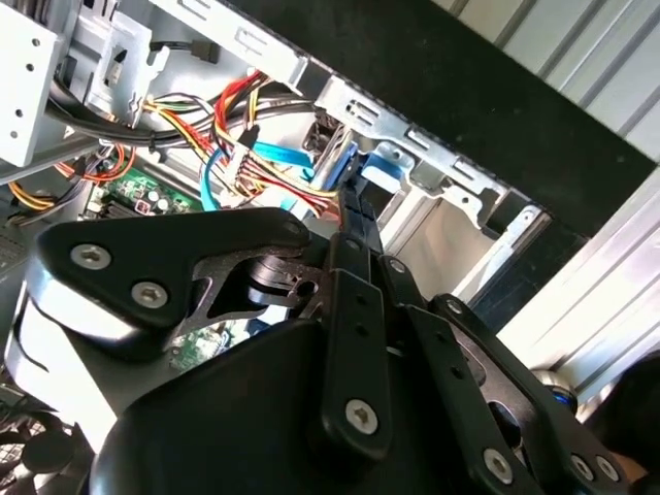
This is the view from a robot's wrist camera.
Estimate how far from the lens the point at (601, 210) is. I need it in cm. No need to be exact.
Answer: around 16 cm
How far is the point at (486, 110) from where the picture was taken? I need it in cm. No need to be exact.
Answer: around 14 cm
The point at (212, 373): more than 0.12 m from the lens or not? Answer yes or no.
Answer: no
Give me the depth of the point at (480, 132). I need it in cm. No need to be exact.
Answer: around 15 cm
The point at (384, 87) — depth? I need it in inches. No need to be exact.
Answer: around 6 in
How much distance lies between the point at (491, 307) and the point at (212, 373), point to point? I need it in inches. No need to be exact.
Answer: around 6 in
